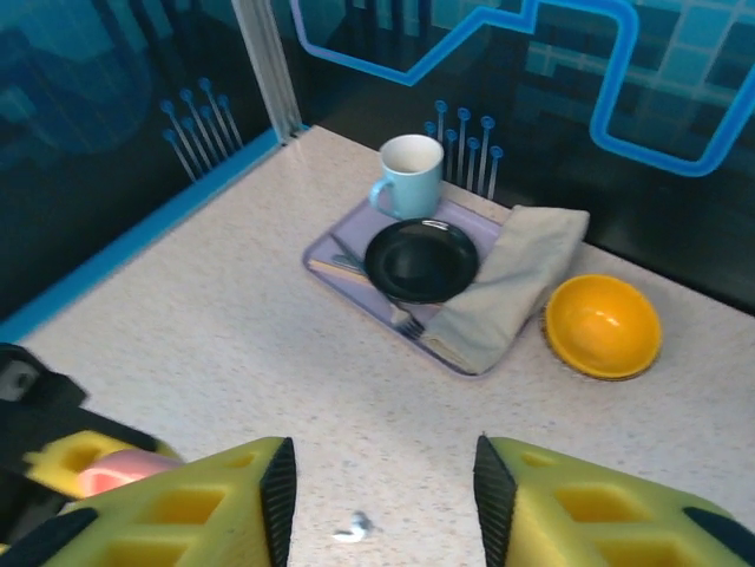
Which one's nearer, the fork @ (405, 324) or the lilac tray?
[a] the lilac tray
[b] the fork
b
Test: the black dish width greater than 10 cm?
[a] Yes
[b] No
a
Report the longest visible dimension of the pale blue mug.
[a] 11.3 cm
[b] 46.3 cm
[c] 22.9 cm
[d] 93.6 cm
a
